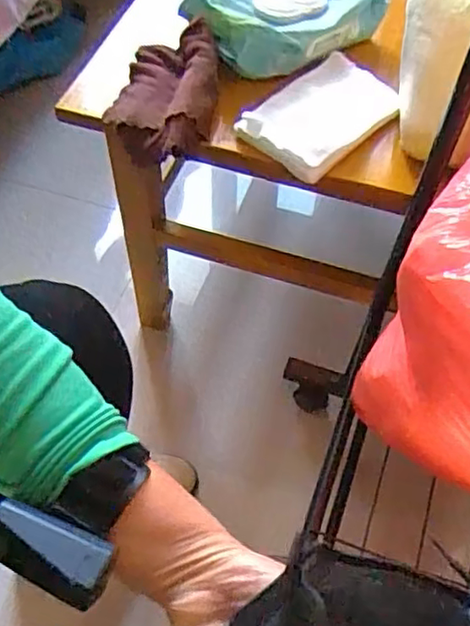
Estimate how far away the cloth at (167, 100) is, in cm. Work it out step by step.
Opposite edges: (190, 22), (189, 152)
Real size ~ 13.1 cm
Apparent size = sqrt((190 - 189)**2 + (152 - 22)**2) = 130 px
Focal length ~ 630 px
Distance from the camera = focal length * real size / apparent size = 630 * 13.1 / 130 = 63.5 cm
